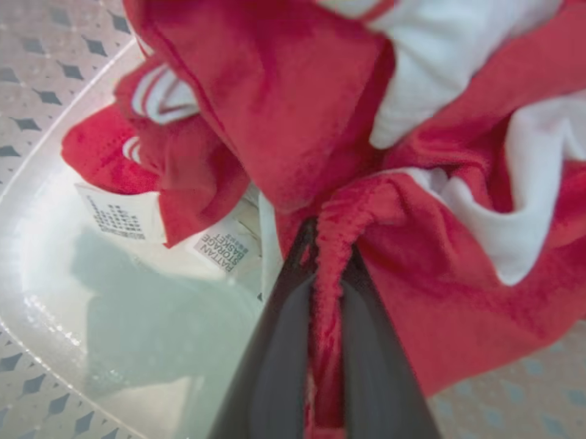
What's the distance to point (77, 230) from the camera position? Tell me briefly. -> Looking through the camera, point (77, 230) is about 140mm away.
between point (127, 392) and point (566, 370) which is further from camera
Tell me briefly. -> Of point (127, 392) and point (566, 370), the camera is farther from point (127, 392).
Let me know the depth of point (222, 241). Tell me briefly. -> Point (222, 241) appears at a camera distance of 152mm.
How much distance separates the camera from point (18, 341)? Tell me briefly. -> The camera sees point (18, 341) at a depth of 119mm.
